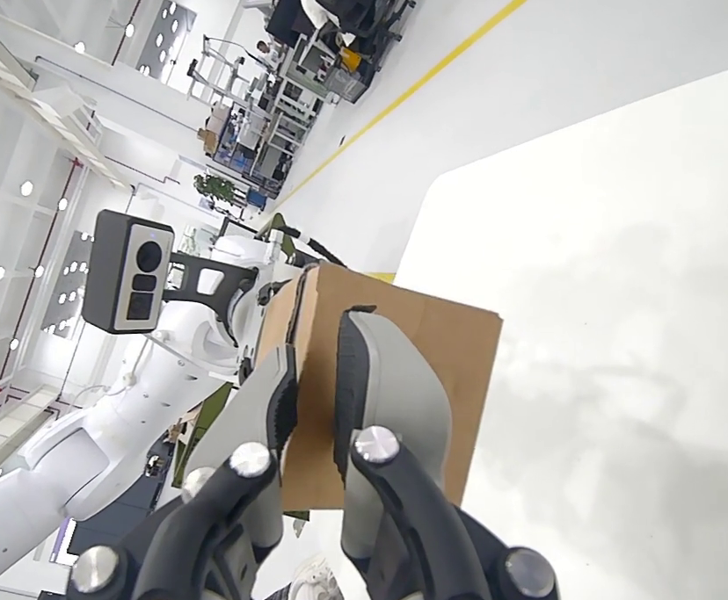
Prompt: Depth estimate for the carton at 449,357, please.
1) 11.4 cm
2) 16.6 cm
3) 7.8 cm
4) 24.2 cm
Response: 2

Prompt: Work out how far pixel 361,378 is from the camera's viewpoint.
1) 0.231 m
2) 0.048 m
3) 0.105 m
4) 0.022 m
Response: 3

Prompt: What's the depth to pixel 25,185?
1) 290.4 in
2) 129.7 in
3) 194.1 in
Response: 3

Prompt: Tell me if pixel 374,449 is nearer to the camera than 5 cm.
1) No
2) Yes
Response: 1

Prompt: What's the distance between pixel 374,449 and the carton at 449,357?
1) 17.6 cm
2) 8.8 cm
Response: 2

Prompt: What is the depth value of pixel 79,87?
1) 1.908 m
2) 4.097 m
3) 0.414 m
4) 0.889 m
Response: 2

